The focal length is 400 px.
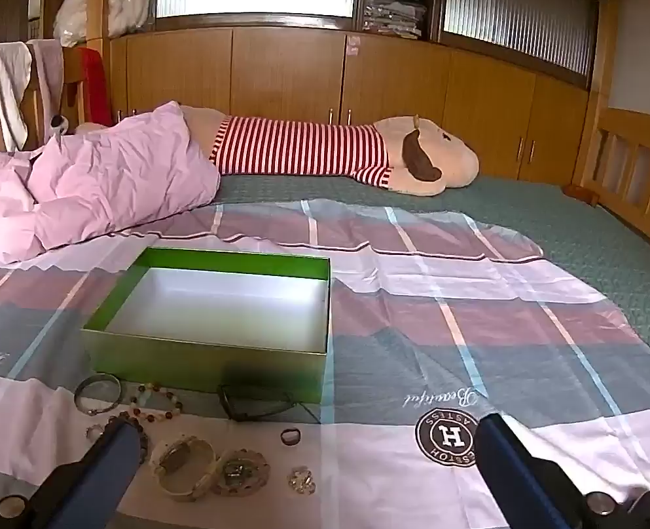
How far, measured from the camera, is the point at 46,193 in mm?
703

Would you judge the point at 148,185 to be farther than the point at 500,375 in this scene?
Yes

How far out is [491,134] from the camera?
1.440 meters

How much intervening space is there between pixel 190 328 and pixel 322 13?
1.270m

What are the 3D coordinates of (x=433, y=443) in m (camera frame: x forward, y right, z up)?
(0.385, 0.117, -0.186)

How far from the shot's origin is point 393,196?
1108 millimetres

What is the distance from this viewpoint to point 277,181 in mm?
1159

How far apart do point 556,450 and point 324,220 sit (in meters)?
0.651

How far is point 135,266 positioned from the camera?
1.746ft

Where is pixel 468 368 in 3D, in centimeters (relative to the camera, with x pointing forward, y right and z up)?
(49.3, 18.9, -13.3)

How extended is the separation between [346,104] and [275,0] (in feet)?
1.584

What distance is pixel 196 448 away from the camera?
0.347 m

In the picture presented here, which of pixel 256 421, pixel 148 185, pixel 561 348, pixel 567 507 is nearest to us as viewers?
pixel 567 507

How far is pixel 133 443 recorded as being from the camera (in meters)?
0.096

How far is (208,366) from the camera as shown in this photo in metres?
0.404

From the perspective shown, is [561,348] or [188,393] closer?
[188,393]

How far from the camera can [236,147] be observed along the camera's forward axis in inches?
45.20

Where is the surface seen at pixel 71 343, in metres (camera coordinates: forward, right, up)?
(0.463, -0.344, -0.100)

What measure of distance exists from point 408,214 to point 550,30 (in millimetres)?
1211

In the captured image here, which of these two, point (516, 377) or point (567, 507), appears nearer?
point (567, 507)

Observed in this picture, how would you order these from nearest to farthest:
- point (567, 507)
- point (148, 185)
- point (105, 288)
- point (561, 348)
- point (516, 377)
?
point (567, 507) → point (516, 377) → point (561, 348) → point (105, 288) → point (148, 185)

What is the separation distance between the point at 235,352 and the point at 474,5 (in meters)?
1.540

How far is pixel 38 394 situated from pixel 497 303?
0.695 metres
